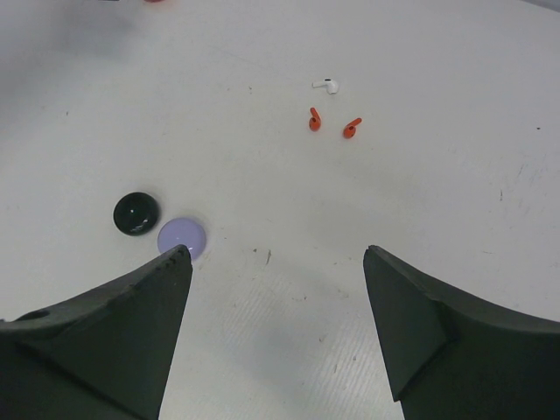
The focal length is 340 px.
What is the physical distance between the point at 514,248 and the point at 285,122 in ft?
0.945

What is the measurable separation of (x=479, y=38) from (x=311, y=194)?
311 millimetres

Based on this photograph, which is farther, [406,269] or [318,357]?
[318,357]

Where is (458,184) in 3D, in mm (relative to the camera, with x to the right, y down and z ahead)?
(199, -32, 380)

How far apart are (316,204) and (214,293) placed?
0.145 metres

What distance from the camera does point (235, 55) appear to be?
17.60 inches

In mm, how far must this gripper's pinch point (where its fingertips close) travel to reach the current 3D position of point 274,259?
215

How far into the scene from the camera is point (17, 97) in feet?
1.448

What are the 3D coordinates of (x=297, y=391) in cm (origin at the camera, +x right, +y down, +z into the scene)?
(1.6, 17.1, 32.2)

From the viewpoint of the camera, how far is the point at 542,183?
37.6cm

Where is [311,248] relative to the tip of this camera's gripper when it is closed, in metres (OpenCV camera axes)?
(0.033, 0.020, 0.215)

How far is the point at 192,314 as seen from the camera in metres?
0.348

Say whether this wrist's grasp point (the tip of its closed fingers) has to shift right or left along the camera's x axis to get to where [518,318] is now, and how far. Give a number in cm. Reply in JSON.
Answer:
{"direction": "right", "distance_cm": 5.4}

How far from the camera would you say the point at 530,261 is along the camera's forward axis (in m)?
0.351

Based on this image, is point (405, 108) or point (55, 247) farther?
point (405, 108)

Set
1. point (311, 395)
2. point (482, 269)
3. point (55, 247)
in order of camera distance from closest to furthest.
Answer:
point (311, 395), point (482, 269), point (55, 247)

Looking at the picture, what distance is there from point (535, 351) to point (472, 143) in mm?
402

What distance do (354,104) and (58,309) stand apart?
0.397 metres

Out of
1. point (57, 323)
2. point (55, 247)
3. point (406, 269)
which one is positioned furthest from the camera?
point (55, 247)

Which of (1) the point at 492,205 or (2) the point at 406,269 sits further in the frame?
(1) the point at 492,205

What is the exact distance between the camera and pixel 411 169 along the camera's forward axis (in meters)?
0.387

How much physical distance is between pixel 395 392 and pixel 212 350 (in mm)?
260

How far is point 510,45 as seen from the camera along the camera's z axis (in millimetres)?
435

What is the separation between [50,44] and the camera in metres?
0.467

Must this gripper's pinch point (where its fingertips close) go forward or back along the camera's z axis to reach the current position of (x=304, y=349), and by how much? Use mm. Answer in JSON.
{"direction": "forward", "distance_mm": 184}

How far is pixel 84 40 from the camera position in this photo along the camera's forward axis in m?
0.466

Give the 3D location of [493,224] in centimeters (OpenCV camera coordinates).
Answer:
(22.8, 1.3, 36.4)
